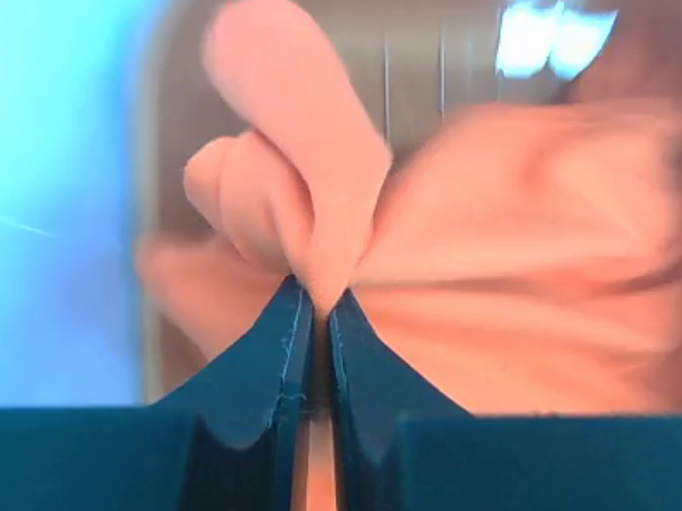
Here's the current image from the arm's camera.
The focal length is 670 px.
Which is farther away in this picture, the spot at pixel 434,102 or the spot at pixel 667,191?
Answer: the spot at pixel 434,102
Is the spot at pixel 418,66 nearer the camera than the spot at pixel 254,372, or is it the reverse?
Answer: the spot at pixel 254,372
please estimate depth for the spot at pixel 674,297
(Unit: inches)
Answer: 12.3 inches
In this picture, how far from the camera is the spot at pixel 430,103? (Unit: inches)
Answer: 14.2 inches
